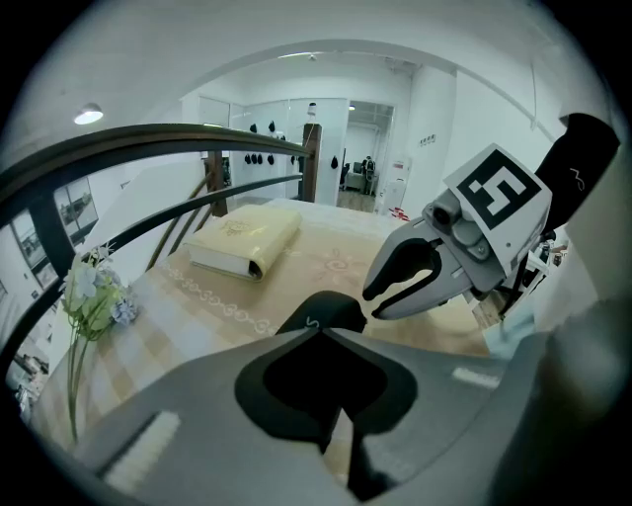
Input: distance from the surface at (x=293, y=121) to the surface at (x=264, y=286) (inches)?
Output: 149.1 inches
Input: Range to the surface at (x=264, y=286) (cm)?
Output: 20.9 centimetres
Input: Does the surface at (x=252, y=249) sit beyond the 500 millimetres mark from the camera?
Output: no
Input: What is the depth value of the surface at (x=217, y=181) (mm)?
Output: 1711 millimetres
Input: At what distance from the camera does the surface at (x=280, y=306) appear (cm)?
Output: 18.3 centimetres
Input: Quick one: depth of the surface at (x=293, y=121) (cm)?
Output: 254.8 centimetres
